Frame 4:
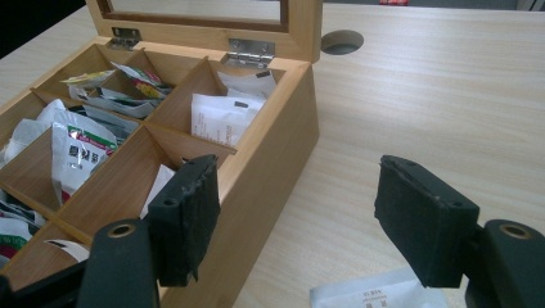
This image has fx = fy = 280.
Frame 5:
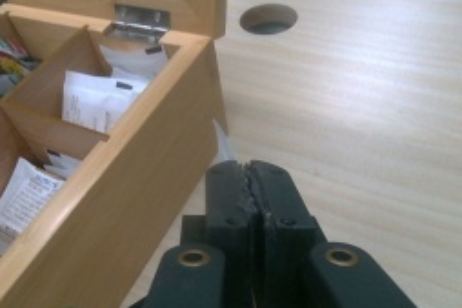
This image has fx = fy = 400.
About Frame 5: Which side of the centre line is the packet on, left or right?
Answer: left
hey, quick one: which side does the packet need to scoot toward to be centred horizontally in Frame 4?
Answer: left
